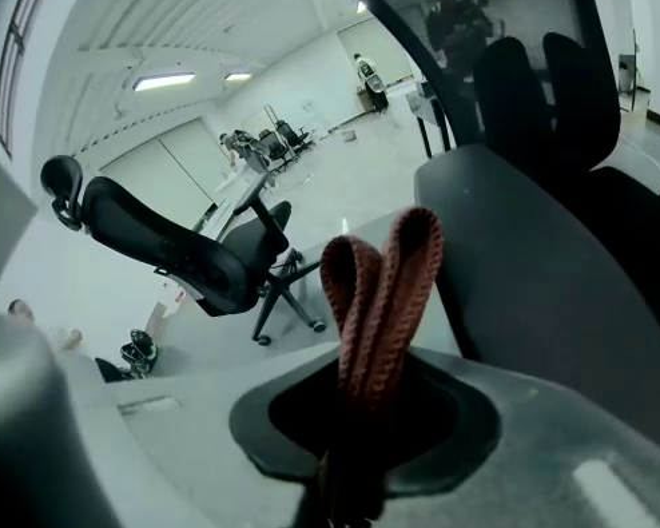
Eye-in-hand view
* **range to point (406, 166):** 6.7 ft.
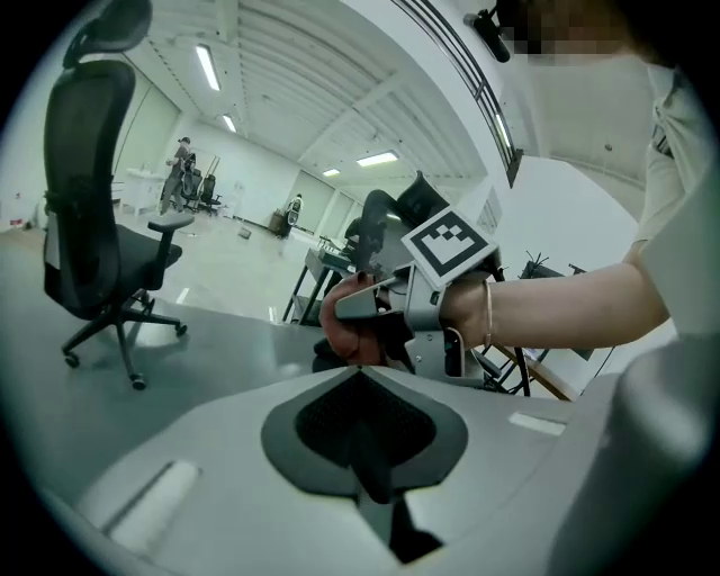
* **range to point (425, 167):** 8.5 ft.
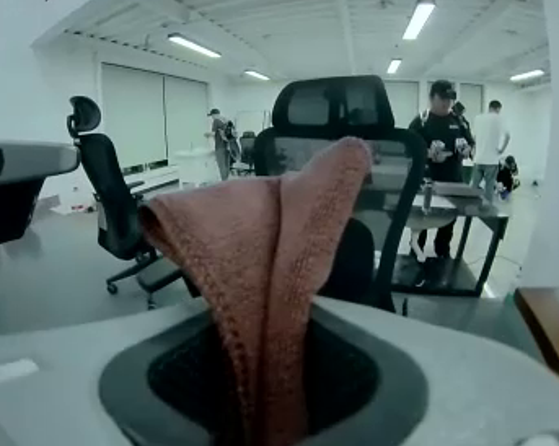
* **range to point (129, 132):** 13.0 ft.
